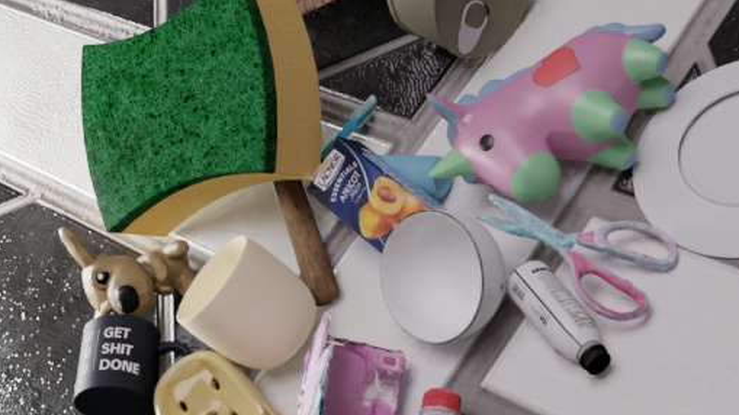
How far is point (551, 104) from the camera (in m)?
1.118
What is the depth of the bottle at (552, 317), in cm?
108.8
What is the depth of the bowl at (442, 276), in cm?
112.9
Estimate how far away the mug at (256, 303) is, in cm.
119.0
